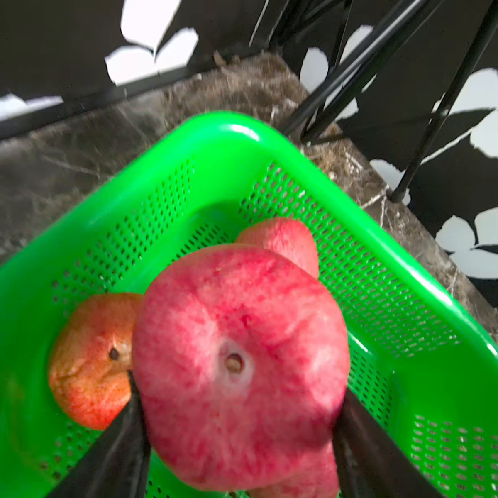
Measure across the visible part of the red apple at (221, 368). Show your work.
Actual size ≈ 6.2 cm
Opposite edges: (135, 376), (349, 357)
Size in pixels = √((349 - 135)² + (376 - 357)²) = 215 px
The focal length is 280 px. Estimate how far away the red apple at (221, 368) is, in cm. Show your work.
Depth = focal length × actual size / size in pixels = 280 × 6.2 / 215 = 8.1 cm
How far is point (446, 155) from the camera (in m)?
0.472
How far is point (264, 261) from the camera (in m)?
0.086
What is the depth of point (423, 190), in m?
0.523
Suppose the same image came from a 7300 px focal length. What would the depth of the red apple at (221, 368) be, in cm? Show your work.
Depth = focal length × actual size / size in pixels = 7300 × 6.2 / 215 = 210.5 cm
